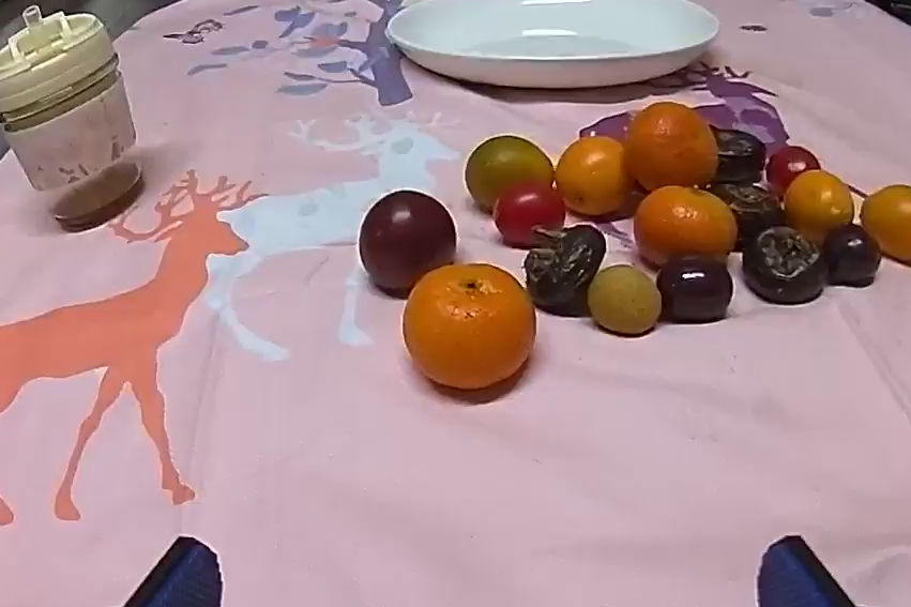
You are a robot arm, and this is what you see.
Operator: What width must the gripper clear to close on the big orange at (x=470, y=327)? No need to be exact.
Robot: 44 mm
Operator: Farther one, the plastic jar at (x=54, y=85) or the big orange at (x=470, y=327)?
Robot: the plastic jar
Operator: Estimate the true distance between the big orange at (x=470, y=327) and the white oval plate at (x=511, y=31). No need to be exact.
Robot: 410 mm
